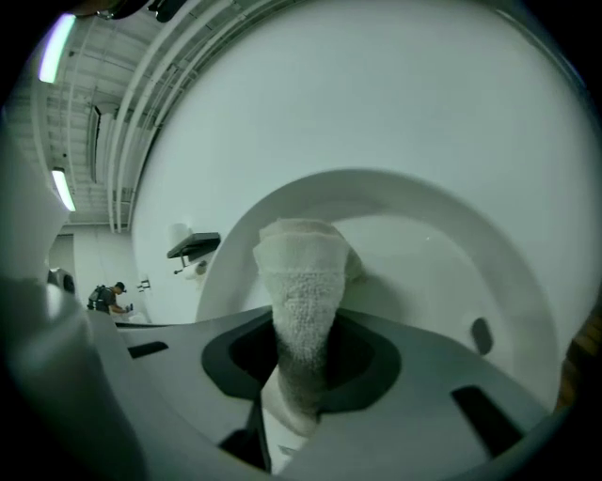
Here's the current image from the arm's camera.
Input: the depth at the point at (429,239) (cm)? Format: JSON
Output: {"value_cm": 10.1}
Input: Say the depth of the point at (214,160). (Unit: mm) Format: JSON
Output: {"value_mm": 416}
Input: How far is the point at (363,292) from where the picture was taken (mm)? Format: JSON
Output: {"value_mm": 120}
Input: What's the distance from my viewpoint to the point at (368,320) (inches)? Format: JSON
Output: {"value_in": 2.9}
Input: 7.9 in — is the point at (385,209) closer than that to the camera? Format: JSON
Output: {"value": true}
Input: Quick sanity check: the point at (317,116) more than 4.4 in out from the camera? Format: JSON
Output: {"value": true}
